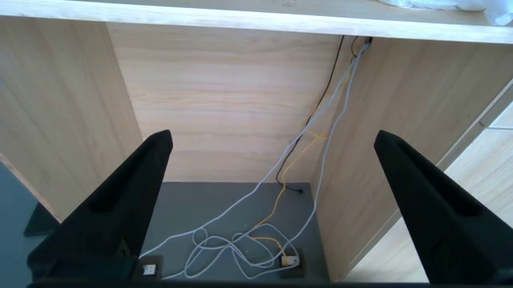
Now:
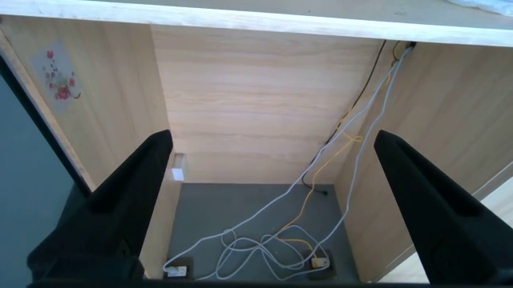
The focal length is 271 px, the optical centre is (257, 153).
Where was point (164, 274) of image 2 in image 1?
hidden
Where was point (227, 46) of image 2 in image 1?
[185, 43]
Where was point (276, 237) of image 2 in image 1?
[248, 235]
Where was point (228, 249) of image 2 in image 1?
[199, 247]
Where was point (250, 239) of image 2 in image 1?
[221, 237]
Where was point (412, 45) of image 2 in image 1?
[369, 40]
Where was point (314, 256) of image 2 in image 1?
[283, 254]
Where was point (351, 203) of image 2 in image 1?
[322, 201]
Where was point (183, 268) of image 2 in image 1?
[152, 266]
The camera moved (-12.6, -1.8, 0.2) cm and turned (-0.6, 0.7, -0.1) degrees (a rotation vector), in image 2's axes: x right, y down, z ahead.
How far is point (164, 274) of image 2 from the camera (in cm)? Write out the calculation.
In image 1: hidden, so can't triangulate
Depth: about 96.7 cm
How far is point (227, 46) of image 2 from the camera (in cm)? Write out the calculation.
In image 1: (185, 43)
Lens distortion: small
Corrected for the turn = (185, 43) rotated by (0.6, -0.7, 0.1) degrees = (181, 39)
Shift in x = 181 - 227 = -46 px
Pixels from centre = 181 - 257 = -76 px
Depth = (focal length * move right - pixels from centre * move ahead) / shift = (271 * (-12.6) - (-76) * 0.2) / (-46) = (-3414.6 - (-15.2)) / (-46) = -3399.4 / (-46) = 73.9 cm
